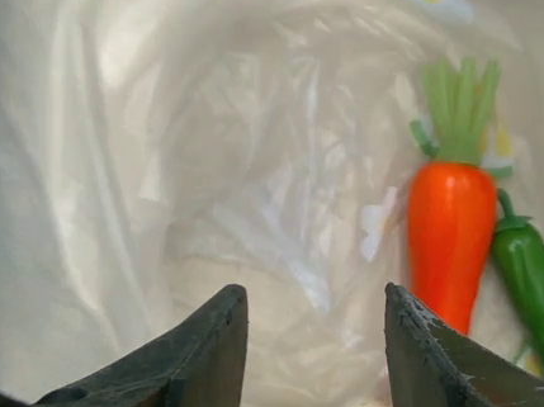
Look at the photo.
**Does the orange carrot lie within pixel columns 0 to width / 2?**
no

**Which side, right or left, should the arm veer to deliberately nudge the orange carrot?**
right

